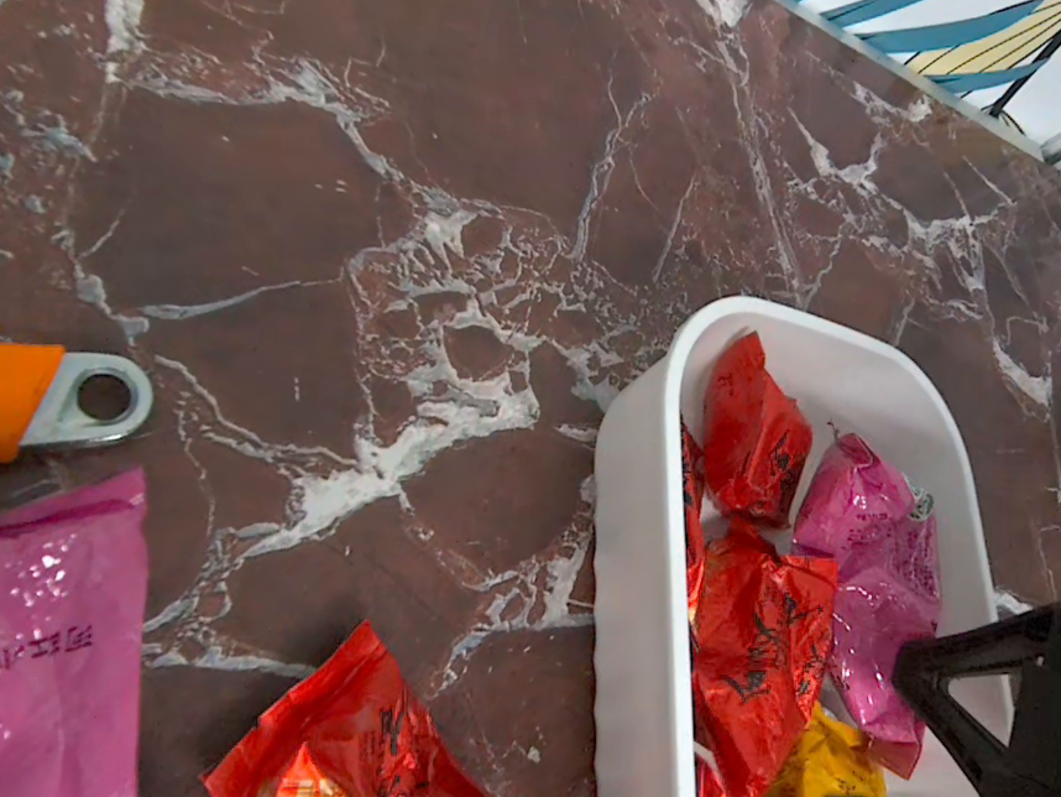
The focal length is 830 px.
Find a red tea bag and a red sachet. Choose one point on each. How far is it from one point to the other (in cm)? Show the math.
Red tea bag: pixel (756, 430), depth ≈ 30.1 cm
Red sachet: pixel (764, 615), depth ≈ 29.0 cm
Offset across the image ≈ 6.0 cm
Depth offset = 30.1 - 29.0 = 1.1 cm
Distance = √(offset across the image² + depth offset²) = √(6.0² + 1.1²) = 6.1 cm
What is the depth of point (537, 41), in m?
0.373
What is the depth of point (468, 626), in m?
0.272
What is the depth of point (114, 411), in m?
0.225
